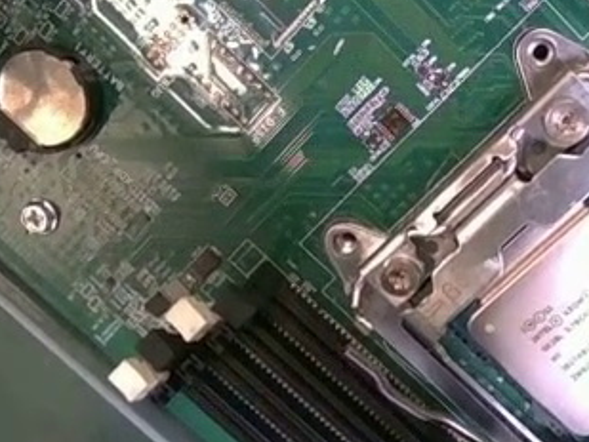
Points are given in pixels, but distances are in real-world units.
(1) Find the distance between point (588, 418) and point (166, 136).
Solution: 10.9 cm
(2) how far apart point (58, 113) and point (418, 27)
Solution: 7.7 cm
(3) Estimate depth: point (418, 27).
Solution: 14.7 cm
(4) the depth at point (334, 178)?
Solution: 16.0 cm
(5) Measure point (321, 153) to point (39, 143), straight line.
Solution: 6.0 cm
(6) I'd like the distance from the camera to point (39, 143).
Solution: 16.9 cm
